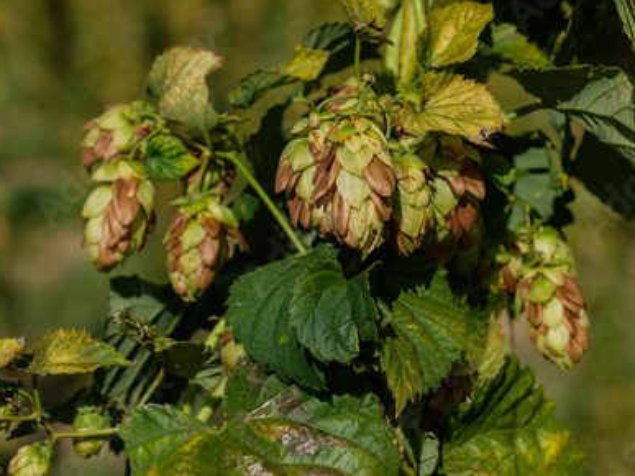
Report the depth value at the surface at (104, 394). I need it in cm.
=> 40 cm
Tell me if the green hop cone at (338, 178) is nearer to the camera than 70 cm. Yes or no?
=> Yes
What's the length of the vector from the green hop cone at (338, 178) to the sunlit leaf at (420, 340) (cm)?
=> 6 cm
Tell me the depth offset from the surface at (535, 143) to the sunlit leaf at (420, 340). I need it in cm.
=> -6 cm
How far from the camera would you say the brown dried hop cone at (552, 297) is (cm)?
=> 38 cm
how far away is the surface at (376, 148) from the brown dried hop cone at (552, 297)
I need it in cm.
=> 10 cm
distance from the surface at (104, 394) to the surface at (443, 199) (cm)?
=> 15 cm
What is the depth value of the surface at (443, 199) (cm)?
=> 33 cm
